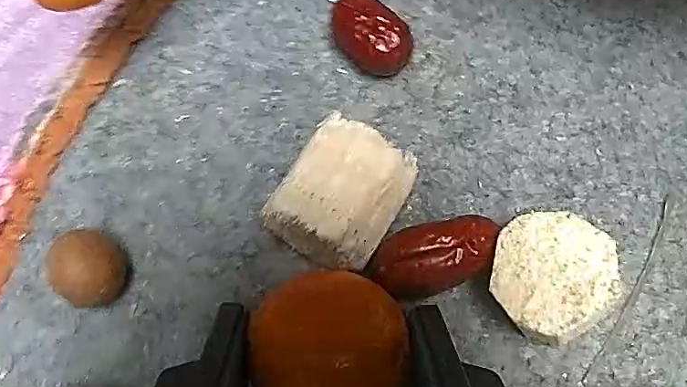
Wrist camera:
### From this photo, how wide is the wrinkled red date near <370, 32> in centimeters? Answer in a sentence.
It measures about 1.9 centimetres.

### Need to know the nearer one: the wrinkled red date near <370, 32> or the orange fruit near <325, 337>. Answer in a sentence.
That would be the orange fruit.

### Taking depth into account, what's the distance between the orange fruit near <325, 337> and the wrinkled red date near <370, 32> in centimeters? Answer in a sentence.
I get 9.0 centimetres.

